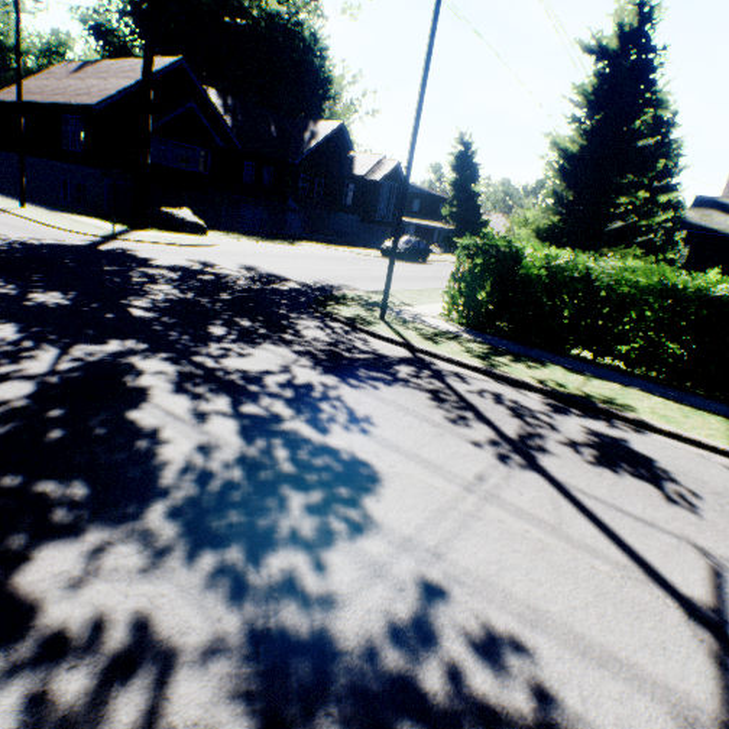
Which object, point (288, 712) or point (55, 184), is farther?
point (55, 184)

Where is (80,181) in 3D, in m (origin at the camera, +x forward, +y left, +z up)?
(29.14, 17.69, 11.48)

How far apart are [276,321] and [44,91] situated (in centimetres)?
3490

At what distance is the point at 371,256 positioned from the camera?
101 feet

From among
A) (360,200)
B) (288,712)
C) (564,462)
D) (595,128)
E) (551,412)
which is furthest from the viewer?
(360,200)

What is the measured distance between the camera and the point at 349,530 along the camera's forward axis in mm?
3825

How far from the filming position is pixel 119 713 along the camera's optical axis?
230cm

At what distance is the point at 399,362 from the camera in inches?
340

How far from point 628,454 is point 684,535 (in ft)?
5.97

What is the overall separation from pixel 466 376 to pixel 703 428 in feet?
12.9

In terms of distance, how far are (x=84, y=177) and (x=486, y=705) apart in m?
34.6

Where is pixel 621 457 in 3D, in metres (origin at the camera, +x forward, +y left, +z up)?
(6.09, -3.43, -1.23)

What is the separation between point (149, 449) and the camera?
4.50 meters

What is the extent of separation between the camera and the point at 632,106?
15121 millimetres

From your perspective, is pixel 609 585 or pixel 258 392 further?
pixel 258 392

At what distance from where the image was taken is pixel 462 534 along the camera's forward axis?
3996 millimetres

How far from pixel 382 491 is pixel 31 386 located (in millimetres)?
4125

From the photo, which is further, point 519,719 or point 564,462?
point 564,462

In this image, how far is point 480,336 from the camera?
457 inches

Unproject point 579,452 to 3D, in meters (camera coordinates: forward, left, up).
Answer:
(6.05, -2.84, -1.14)

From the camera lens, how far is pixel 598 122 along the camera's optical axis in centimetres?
1452

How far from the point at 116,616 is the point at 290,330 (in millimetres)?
7022

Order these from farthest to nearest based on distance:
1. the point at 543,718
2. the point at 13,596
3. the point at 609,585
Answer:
the point at 609,585, the point at 13,596, the point at 543,718
